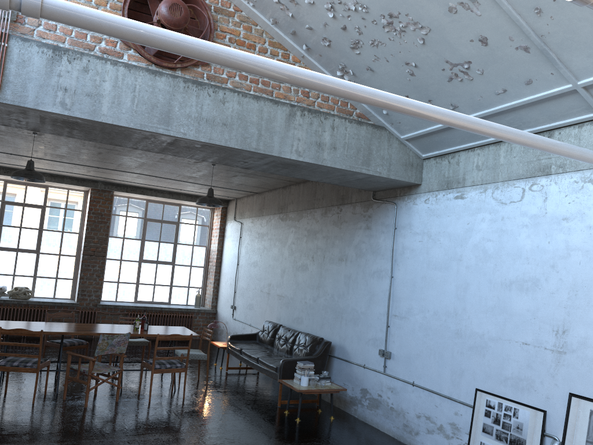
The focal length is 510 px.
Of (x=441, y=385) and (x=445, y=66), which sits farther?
(x=441, y=385)

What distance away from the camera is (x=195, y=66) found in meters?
5.78

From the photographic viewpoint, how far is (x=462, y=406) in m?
5.88

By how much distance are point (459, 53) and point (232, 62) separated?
3.26m

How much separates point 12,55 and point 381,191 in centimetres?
510

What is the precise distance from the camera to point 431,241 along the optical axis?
669cm

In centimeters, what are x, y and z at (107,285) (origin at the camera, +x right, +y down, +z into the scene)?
(-506, 168, 1374)

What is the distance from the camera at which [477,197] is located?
6.07 m

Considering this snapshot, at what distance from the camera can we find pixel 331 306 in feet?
28.7

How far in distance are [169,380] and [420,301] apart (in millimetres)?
4788

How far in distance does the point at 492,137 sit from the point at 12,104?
429cm

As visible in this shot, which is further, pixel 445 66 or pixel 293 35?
pixel 293 35

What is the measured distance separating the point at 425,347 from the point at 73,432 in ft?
14.3

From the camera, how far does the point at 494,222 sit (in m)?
5.79

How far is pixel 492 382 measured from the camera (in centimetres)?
555

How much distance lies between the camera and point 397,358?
702 cm

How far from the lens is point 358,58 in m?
5.81

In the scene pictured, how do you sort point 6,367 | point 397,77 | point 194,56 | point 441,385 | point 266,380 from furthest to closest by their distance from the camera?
point 266,380 → point 6,367 → point 441,385 → point 397,77 → point 194,56

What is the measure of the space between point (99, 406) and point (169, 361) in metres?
1.21

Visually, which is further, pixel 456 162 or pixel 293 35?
pixel 456 162

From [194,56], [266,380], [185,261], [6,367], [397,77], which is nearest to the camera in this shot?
[194,56]

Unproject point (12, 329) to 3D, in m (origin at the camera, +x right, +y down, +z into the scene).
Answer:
(-3.85, 1.46, 6.96)

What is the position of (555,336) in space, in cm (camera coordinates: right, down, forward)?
(250, 110, 495)
